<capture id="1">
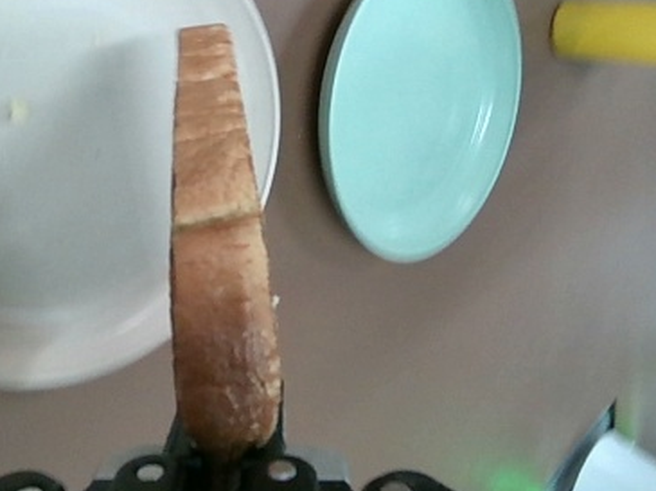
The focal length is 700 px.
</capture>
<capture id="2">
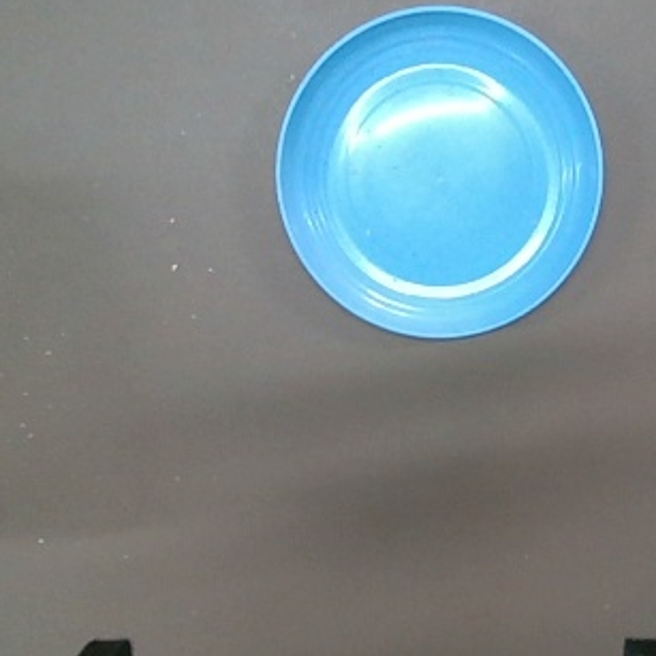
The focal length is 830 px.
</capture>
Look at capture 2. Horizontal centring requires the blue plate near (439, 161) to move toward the left.
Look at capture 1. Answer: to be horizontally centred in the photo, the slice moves right.
